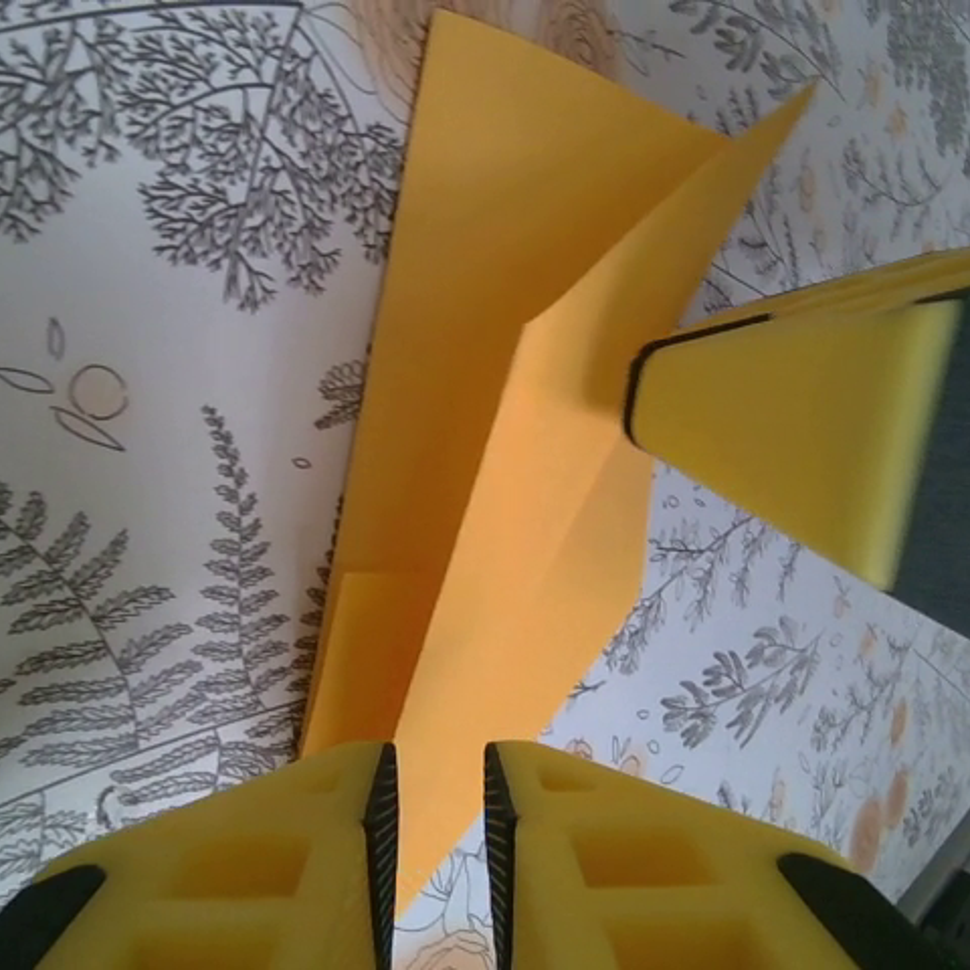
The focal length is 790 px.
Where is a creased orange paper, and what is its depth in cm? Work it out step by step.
Location: (566, 211)
Endpoints: (443, 853), (614, 86)
Span in pixels = √((614 − 443)² + (853 − 86)²) = 786 px
True span ≈ 15.6 cm
Depth = focal length × true span ÷ span in pixels = 790 × 15.6 ÷ 786 = 15.7 cm
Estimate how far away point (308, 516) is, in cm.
12.8
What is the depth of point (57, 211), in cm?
9.9
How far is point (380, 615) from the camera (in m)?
0.14
